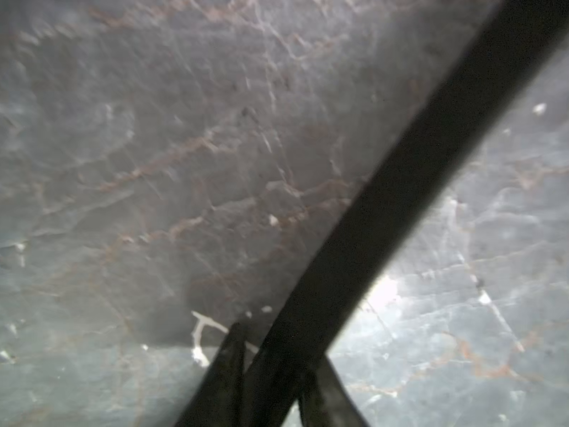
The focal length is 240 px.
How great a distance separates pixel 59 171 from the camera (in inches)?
2.75

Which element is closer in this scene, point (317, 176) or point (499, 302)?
point (317, 176)

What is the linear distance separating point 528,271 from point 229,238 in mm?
117

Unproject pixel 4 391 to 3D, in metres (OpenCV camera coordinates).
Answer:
(-0.109, 0.065, 0.088)

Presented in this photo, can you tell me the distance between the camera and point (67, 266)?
0.078m

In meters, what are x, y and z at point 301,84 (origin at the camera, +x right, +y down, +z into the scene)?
(0.005, -0.036, 0.071)

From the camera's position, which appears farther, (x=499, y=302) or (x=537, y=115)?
(x=499, y=302)

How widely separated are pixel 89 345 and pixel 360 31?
5.38 inches

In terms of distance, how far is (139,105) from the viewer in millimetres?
68

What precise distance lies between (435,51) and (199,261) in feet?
0.320

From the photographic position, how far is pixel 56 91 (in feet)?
0.210

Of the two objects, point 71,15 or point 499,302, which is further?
point 499,302

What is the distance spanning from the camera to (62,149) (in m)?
0.068

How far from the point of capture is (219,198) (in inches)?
3.07

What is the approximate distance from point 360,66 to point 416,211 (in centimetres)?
4.9

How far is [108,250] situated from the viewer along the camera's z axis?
78 millimetres

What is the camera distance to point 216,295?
87 millimetres

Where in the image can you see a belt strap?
(409, 185)
